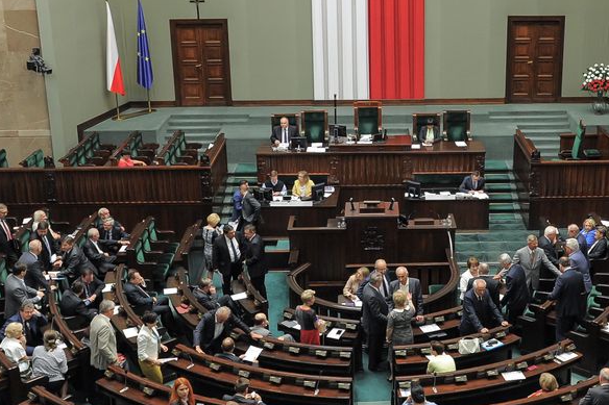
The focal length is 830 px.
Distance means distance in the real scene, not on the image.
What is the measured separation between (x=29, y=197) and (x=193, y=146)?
3535 mm

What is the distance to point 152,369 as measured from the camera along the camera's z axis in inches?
341

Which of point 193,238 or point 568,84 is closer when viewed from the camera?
point 193,238

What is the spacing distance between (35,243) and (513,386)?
6.23 metres

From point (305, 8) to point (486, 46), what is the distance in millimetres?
4333

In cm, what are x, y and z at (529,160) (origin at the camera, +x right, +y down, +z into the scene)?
(384, -71, 1381)

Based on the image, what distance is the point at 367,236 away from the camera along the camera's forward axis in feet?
39.6

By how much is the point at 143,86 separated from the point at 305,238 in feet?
27.8

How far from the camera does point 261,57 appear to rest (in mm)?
19307

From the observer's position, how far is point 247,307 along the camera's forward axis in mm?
10752

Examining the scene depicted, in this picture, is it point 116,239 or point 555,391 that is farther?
point 116,239

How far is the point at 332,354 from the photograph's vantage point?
908 cm

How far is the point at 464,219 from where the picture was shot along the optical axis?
44.3ft

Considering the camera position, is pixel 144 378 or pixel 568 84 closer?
pixel 144 378

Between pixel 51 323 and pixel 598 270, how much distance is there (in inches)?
280

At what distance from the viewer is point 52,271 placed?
11.3 m

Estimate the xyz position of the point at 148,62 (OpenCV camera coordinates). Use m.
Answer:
(-3.46, -3.14, 18.65)

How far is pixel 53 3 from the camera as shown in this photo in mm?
16146

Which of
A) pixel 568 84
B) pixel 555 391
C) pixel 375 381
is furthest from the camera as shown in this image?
pixel 568 84

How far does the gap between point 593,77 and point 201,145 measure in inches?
331

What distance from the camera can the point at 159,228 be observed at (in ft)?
47.4

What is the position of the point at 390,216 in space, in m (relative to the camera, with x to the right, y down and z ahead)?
(1.26, 0.19, 11.95)

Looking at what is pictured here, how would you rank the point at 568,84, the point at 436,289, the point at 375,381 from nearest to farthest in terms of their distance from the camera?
the point at 375,381
the point at 436,289
the point at 568,84
